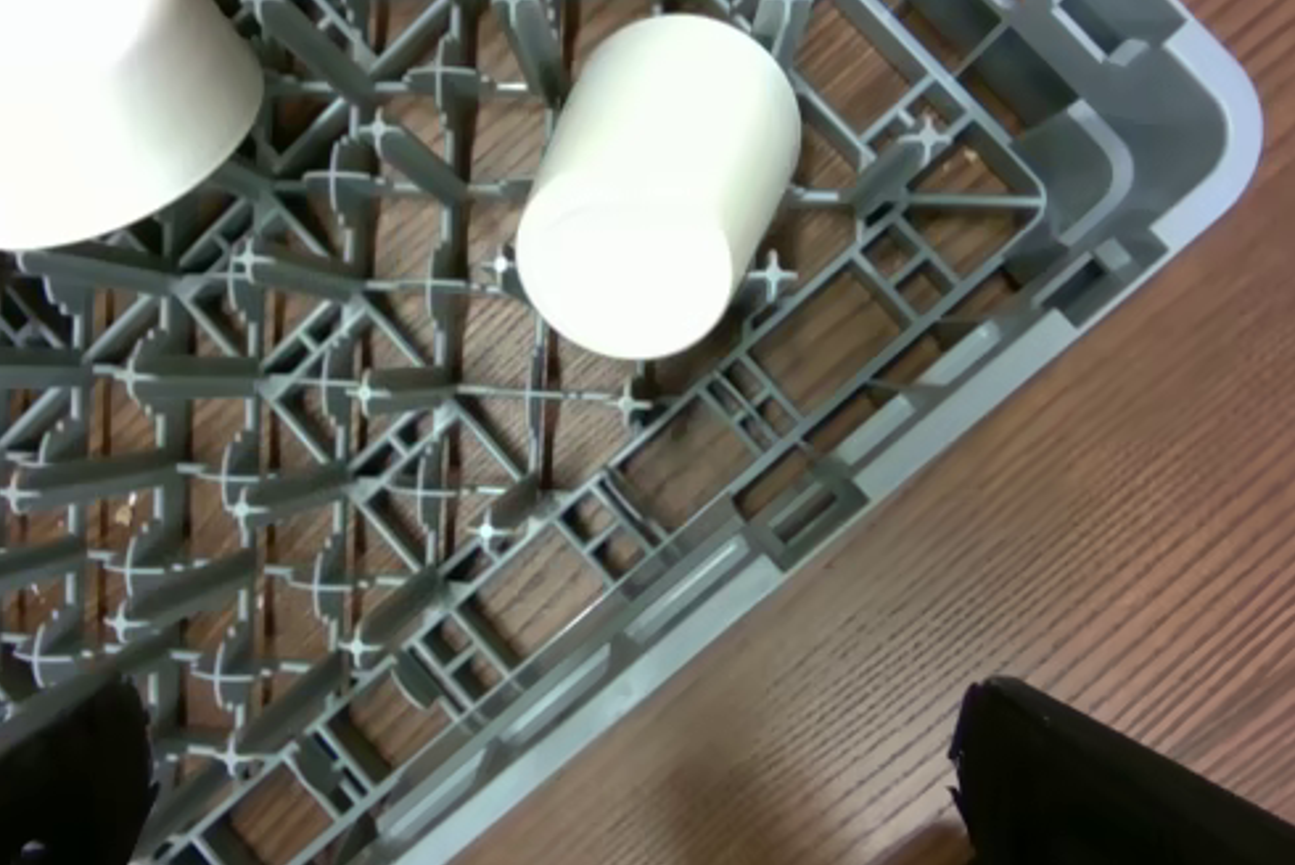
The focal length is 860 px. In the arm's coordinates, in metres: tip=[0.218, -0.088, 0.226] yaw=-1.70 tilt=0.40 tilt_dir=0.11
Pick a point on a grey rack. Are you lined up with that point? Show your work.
Grey rack: pixel (405, 593)
Where the gripper would land: (615, 474)
Offset right in the picture ≈ -0.070 m
Offset up in the picture ≈ -0.038 m
Picture right, in the arm's axes = (cos(yaw), sin(yaw)) = (cos(-1.70), sin(-1.70)) = (-0.129, -0.992)
Picture up, in the arm's axes = (-sin(yaw), cos(yaw)) = (0.992, -0.129)
Move = offset right × picture right + offset up × picture up = -0.070 × (-0.129, -0.992) + (-0.038) × (0.992, -0.129) = (-0.029, 0.074) m
New position = tip + move = (0.218, -0.088) + (-0.029, 0.074) = (0.189, -0.014) m
Distance to move = √((-0.029)² + 0.074²) = 0.079 m
Lined up (within 0.02 m)? 0.079 ≥ 0.02, so no
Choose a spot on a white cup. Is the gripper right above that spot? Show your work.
White cup: pixel (51, 67)
Where the gripper would land: (615, 474)
Offset right in the picture ≈ -0.155 m
Offset up in the picture ≈ 0.123 m
Picture right, in the arm's axes = (cos(yaw), sin(yaw)) = (cos(-1.70), sin(-1.70)) = (-0.129, -0.992)
Picture up, in the arm's axes = (-sin(yaw), cos(yaw)) = (0.992, -0.129)
Move = offset right × picture right + offset up × picture up = -0.155 × (-0.129, -0.992) + 0.123 × (0.992, -0.129) = (0.142, 0.138) m
New position = tip + move = (0.218, -0.088) + (0.142, 0.138) = (0.360, 0.050) m
Distance to move = √(0.142² + 0.138²) = 0.198 m
Lined up (within 0.02 m)? 0.198 ≥ 0.02, so no
